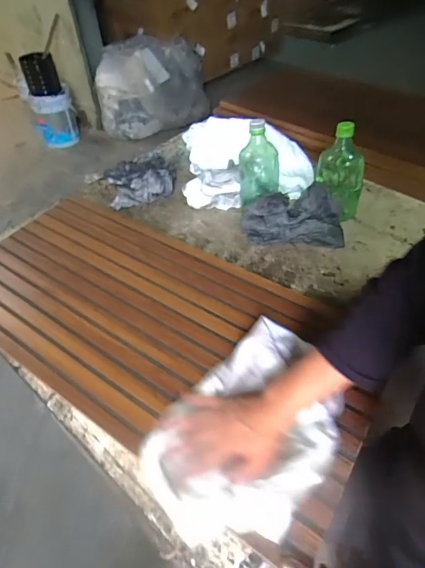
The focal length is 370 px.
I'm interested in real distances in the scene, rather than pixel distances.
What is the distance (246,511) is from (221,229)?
1.767 feet

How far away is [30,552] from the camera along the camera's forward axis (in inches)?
45.05

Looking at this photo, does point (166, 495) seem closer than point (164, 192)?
Yes

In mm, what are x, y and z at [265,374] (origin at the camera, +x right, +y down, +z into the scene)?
(74, 128, 530)

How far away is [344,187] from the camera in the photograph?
2.543 feet

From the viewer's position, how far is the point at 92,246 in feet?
2.47

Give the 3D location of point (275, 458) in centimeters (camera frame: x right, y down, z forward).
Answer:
(7.5, 21.0, 45.3)

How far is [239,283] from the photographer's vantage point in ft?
2.23

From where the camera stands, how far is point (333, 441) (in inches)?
18.74

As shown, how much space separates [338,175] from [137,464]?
64.6 centimetres

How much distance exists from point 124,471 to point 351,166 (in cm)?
66.8

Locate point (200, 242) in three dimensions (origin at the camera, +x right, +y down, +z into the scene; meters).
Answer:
(-0.027, -0.086, 0.775)

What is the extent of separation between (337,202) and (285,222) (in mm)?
119

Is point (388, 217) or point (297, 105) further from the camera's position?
point (297, 105)

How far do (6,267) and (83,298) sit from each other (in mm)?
189

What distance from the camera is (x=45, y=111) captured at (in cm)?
244.1

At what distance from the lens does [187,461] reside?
464mm

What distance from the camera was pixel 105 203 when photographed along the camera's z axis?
862mm

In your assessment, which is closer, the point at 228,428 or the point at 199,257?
the point at 228,428

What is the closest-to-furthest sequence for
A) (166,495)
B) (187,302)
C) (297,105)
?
(166,495)
(187,302)
(297,105)

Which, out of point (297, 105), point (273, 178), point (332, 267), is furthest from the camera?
point (297, 105)

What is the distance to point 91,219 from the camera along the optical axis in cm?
81.0

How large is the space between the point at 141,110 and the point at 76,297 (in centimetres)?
229.8
